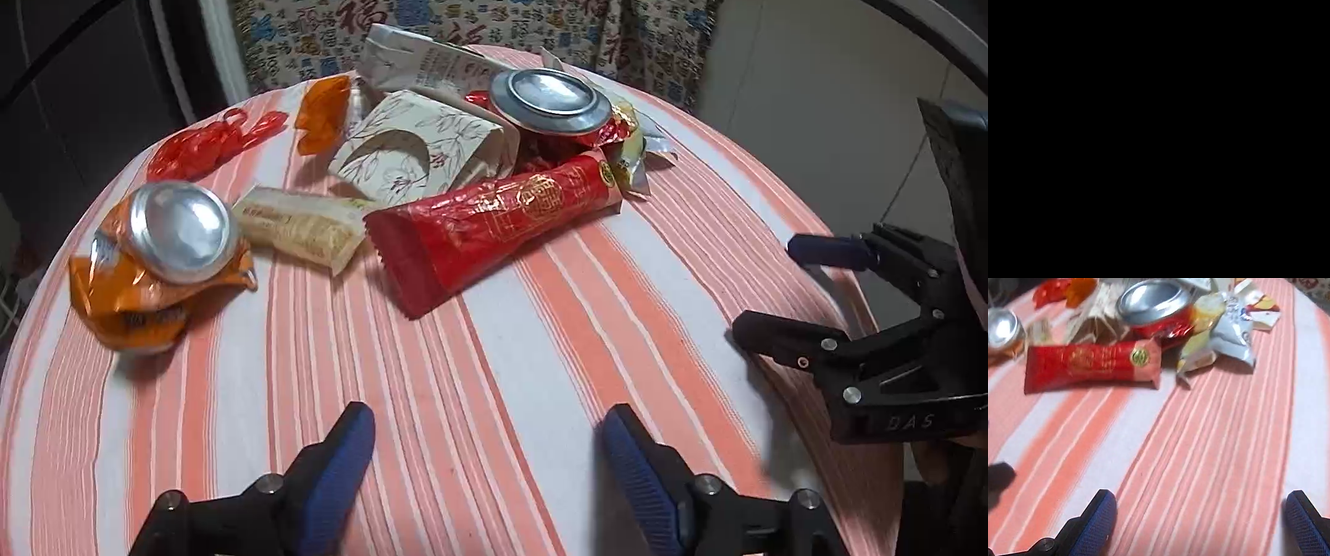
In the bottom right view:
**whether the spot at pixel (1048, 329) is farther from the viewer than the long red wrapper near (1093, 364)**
yes

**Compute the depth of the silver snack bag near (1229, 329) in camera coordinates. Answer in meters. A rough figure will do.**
about 0.16 meters

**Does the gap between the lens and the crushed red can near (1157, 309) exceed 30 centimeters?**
no

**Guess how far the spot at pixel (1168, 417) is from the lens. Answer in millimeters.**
about 156 millimeters

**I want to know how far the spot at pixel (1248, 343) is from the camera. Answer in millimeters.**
about 160 millimeters

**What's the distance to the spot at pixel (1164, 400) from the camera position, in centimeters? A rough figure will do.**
about 17 centimeters

